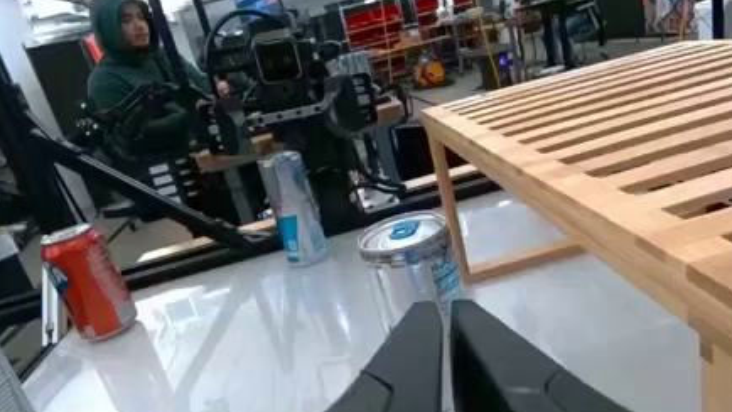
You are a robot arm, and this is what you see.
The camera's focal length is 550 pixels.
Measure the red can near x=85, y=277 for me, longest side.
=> 124 millimeters
